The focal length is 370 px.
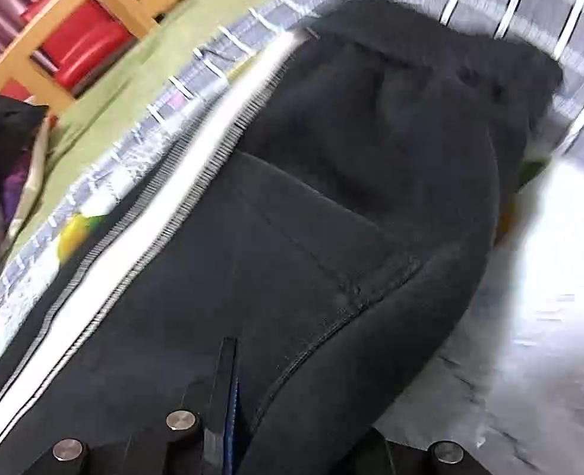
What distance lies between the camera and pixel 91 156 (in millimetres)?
471

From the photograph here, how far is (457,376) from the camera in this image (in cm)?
11.8

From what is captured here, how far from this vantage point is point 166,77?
1.605 feet

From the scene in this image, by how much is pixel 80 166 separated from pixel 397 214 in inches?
19.52

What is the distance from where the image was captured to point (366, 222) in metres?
0.148

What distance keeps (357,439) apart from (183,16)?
31.18 inches

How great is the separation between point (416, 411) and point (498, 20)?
0.735ft

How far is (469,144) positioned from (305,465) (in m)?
0.130

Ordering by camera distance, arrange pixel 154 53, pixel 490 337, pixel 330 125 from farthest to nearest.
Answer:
1. pixel 154 53
2. pixel 330 125
3. pixel 490 337

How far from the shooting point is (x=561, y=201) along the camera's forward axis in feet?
0.418

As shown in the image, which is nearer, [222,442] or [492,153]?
[222,442]

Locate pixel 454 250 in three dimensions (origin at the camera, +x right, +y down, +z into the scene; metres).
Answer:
(0.057, 0.004, 0.119)

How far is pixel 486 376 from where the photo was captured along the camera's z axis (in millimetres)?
112

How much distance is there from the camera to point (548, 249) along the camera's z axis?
12.2 centimetres

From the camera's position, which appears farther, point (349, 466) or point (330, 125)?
point (330, 125)

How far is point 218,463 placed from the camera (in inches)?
2.56

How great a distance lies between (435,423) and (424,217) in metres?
0.077

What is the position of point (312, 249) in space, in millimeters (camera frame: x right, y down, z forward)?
(8, 5, 152)

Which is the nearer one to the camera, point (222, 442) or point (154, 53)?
point (222, 442)

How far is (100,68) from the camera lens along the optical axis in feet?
4.254

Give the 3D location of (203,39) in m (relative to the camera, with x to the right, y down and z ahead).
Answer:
(-0.134, -0.319, 0.513)

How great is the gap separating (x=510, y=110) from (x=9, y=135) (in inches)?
28.62

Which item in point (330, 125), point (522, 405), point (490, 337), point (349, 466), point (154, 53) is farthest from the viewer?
point (154, 53)
